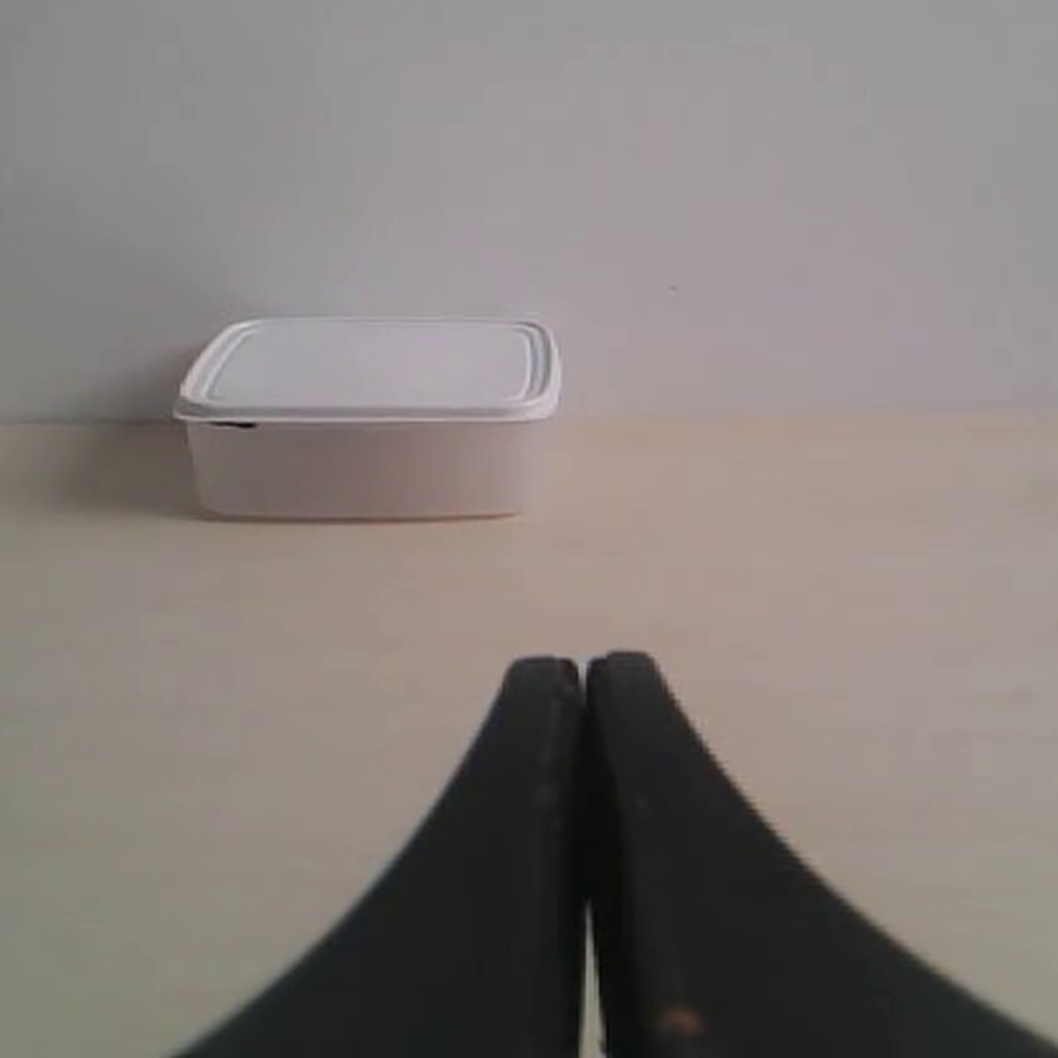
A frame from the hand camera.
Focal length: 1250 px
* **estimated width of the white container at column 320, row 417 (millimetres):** 172
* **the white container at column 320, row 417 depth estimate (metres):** 0.592
